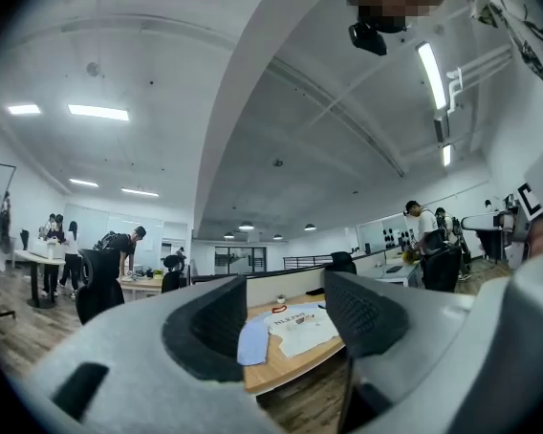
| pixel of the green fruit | no green fruit visible |
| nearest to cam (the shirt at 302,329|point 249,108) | shirt at 302,329 |
